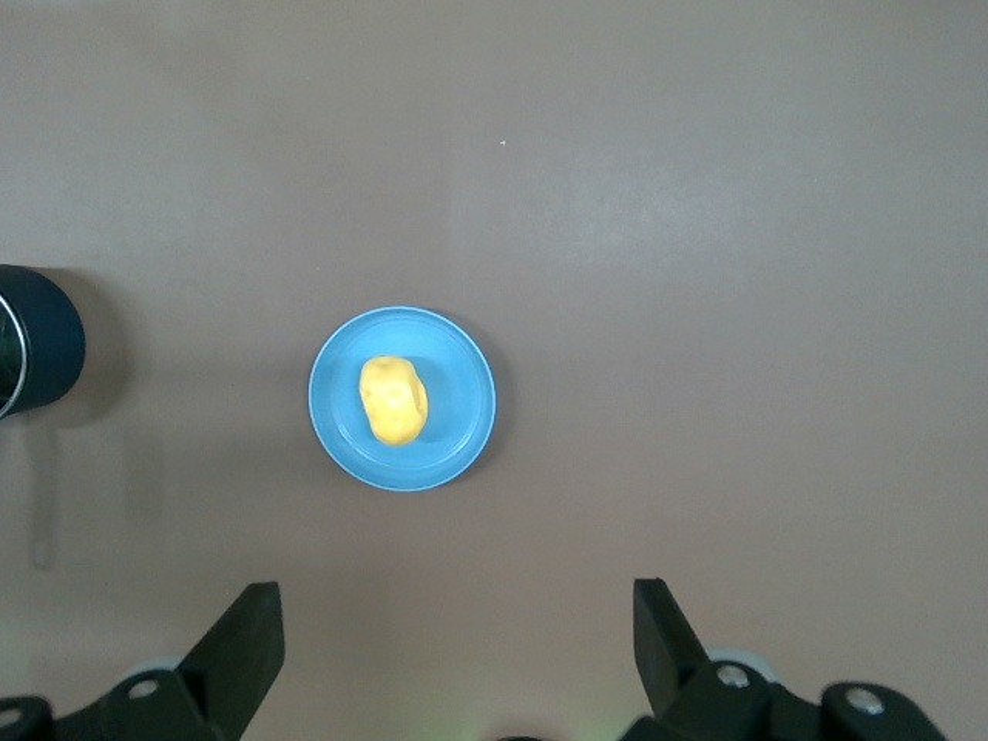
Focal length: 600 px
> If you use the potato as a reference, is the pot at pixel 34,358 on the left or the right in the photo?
left
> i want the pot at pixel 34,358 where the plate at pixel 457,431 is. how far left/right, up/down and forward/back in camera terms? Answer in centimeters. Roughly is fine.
right 41cm; down 8cm; forward 6cm
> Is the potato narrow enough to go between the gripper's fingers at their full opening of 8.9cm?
yes
